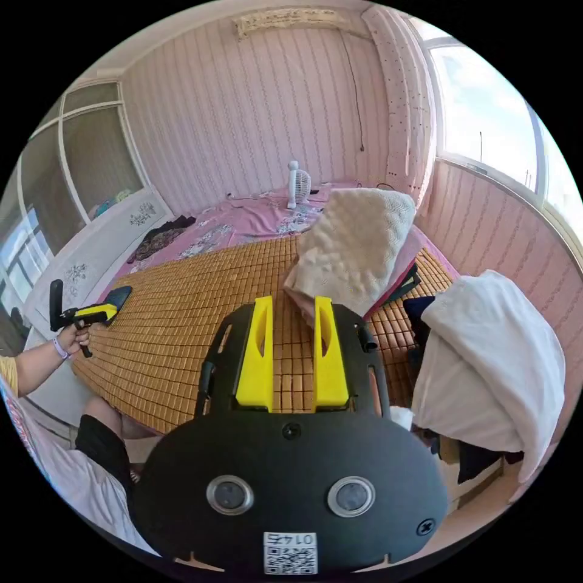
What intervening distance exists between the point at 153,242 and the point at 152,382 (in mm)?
1329

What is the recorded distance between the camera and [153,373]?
0.419 m

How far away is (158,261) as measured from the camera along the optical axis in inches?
38.45

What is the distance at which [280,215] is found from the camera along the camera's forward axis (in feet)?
3.409

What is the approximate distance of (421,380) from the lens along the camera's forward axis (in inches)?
7.15

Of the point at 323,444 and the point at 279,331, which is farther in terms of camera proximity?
the point at 279,331

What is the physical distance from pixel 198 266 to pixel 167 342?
0.436 metres

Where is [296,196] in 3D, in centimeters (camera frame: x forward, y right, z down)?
(105.7, 1.8, -70.3)

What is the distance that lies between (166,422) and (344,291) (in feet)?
1.885

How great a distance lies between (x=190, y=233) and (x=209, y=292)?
89.8 centimetres

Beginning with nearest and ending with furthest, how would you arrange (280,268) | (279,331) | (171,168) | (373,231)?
(373,231)
(279,331)
(280,268)
(171,168)

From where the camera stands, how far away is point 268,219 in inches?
40.40

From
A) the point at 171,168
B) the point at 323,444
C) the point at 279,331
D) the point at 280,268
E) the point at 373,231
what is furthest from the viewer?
the point at 171,168

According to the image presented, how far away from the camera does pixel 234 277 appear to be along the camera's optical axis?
0.673 meters

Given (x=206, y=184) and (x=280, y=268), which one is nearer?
(x=280, y=268)

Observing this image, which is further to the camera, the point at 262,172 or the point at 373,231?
the point at 262,172

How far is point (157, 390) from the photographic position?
38.1cm

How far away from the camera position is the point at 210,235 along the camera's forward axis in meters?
1.054

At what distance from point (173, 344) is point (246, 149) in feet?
5.945

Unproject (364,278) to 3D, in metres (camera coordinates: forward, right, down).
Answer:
(0.306, 0.135, -0.038)

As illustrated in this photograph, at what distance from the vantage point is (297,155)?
1.336 metres

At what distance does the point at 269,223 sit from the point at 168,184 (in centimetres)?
169.0

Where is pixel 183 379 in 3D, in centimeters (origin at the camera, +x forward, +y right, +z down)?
(40.2, -32.2, 23.5)
